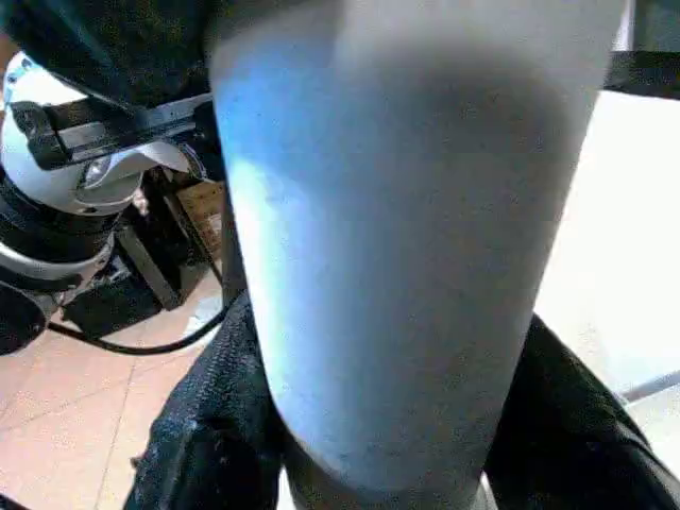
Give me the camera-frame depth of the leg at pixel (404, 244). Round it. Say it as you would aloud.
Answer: Two inches
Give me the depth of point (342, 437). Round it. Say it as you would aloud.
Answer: Three inches
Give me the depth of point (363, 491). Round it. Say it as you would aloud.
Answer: Three inches
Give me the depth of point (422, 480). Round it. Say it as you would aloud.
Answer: Three inches
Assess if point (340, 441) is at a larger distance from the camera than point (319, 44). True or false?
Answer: True
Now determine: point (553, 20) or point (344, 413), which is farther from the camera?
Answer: Point (344, 413)
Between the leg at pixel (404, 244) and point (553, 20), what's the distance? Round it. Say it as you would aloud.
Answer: One inch
